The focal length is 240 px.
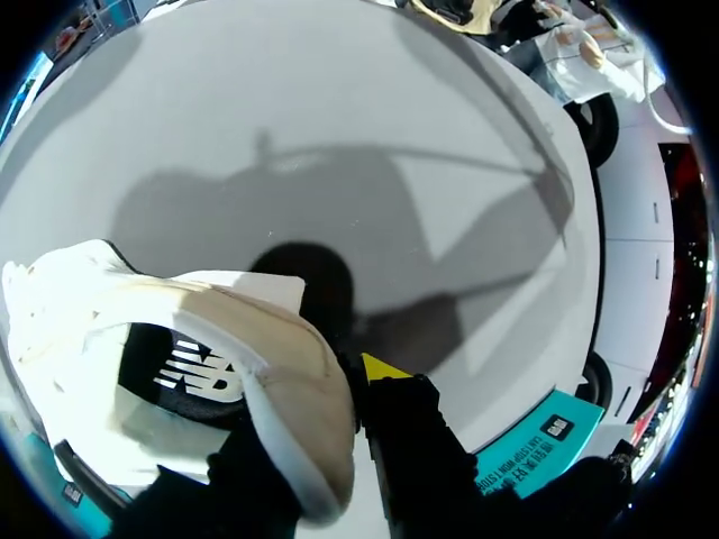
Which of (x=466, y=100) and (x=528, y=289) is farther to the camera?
(x=528, y=289)

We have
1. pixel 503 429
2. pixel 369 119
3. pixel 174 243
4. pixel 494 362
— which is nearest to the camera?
pixel 174 243

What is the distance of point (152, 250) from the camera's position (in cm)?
11.5

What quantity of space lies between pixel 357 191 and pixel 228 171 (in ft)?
0.289

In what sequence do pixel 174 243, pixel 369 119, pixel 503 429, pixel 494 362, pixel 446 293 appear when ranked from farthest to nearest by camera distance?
pixel 503 429 → pixel 494 362 → pixel 446 293 → pixel 369 119 → pixel 174 243

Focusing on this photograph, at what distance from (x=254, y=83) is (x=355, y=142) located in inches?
3.67

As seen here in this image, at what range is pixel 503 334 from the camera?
21.4 centimetres

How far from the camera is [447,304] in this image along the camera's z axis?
0.184 m

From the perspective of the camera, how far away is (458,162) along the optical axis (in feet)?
0.596

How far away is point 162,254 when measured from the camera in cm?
11.8

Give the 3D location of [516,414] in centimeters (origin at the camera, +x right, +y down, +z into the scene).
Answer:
(25.5, 22.7, 25.1)

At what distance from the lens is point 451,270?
18.3cm

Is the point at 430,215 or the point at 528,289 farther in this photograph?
the point at 528,289

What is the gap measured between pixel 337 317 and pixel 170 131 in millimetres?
183

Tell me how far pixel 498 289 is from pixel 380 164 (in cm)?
16.4

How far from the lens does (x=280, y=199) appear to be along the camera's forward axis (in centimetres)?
14.1

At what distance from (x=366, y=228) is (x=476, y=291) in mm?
119

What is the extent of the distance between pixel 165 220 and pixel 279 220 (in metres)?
0.080

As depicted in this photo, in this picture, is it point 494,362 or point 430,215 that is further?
point 494,362

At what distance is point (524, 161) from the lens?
0.217m

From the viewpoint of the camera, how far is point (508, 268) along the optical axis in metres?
0.209

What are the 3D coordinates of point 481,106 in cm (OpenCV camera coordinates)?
(14.6, -18.4, 19.2)

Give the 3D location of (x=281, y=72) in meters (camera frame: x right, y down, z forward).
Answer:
(-0.055, -0.152, 0.131)
